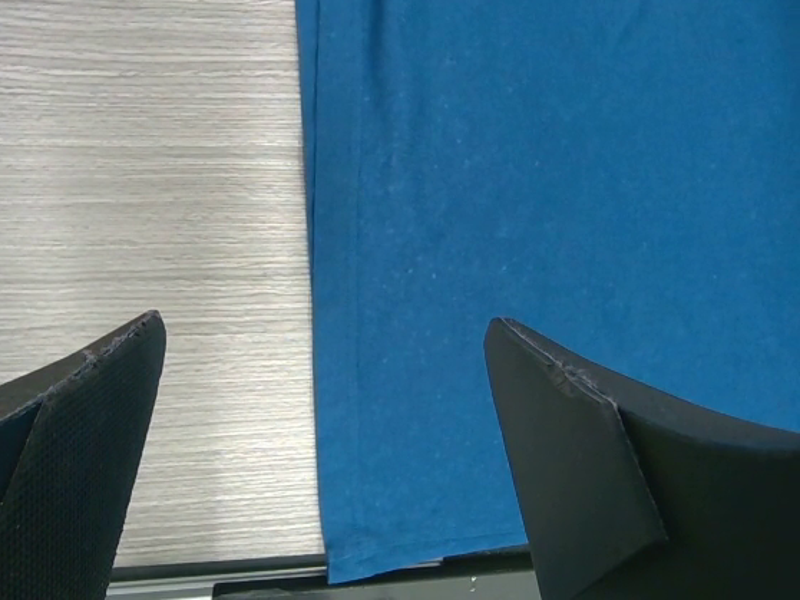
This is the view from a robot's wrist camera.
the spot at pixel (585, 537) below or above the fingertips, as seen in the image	below
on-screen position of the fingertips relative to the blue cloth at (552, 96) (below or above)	below
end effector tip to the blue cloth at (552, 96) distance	9in
